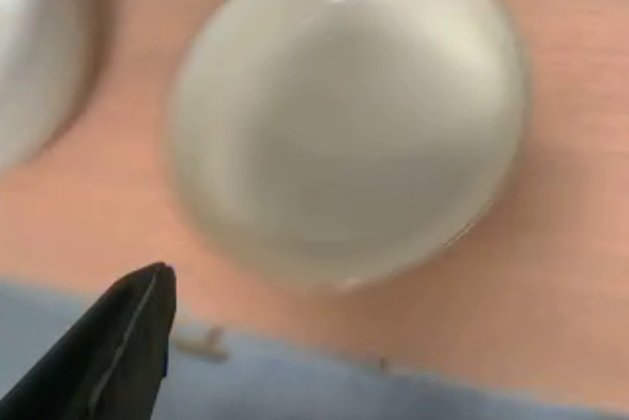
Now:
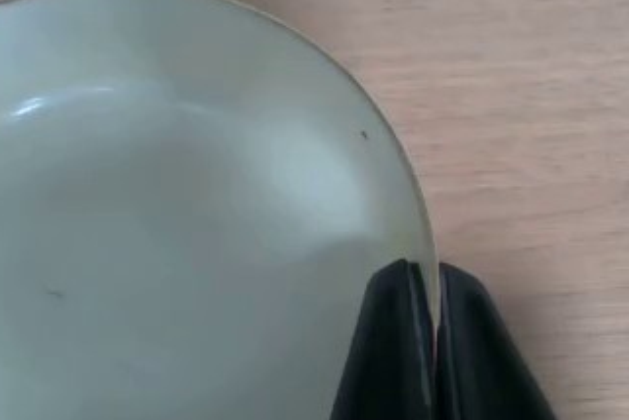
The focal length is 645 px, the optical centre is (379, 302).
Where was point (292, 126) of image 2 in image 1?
[486, 37]
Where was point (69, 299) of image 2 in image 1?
[350, 111]
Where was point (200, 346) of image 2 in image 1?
[413, 145]
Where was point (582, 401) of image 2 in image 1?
[609, 208]
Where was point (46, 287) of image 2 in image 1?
[339, 103]
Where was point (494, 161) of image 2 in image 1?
[594, 76]
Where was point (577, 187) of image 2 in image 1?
out of view
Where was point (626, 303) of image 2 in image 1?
out of view
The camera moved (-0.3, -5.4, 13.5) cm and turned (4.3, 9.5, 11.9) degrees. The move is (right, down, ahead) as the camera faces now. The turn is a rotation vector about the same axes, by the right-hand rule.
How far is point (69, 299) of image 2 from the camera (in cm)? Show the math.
Match in image 1: (350, 111)
Lens distortion: small
Corrected for the turn = (350, 111) rotated by (-4.3, -9.5, -11.9) degrees = (209, 179)
Parallax in x = 209 - 69 = 140 px
Pixels from centre = 209 - 379 = -170 px
Depth = (focal length * move right - pixels from centre * move ahead) / parallax = (645 * (-0.3) - (-170) * 13.5) / 140 = (-193.5 - (-2295)) / 140 = 2101.5 / 140 = 15.0 cm
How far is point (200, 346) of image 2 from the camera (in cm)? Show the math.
Match in image 1: (413, 145)
Lens distortion: small
Corrected for the turn = (413, 145) rotated by (-4.3, -9.5, -11.9) degrees = (279, 202)
Parallax in y = 202 - 346 = -144 px
Pixels from centre = 202 - 302 = -100 px
Depth = (focal length * move down - pixels from centre * move ahead) / parallax = (645 * (-5.4) - (-100) * 13.5) / (-144) = (-3483 - (-1350)) / (-144) = -2133 / (-144) = 14.8 cm
